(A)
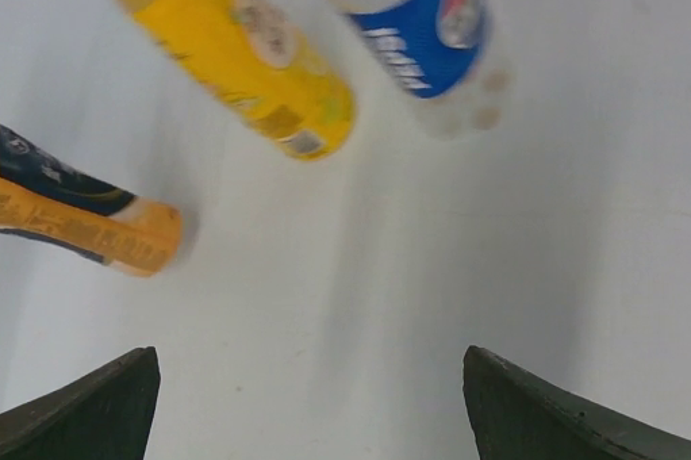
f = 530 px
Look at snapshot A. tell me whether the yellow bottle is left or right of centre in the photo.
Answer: Left
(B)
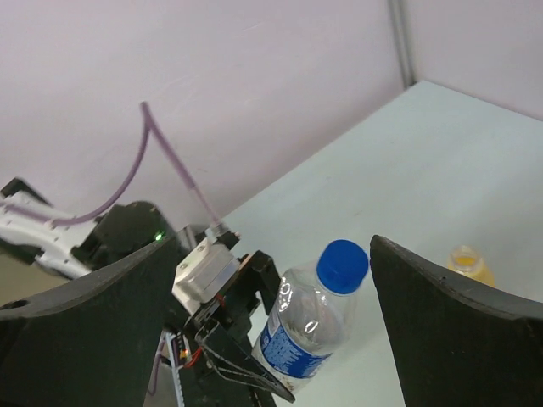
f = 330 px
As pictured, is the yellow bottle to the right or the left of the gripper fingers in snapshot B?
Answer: Right
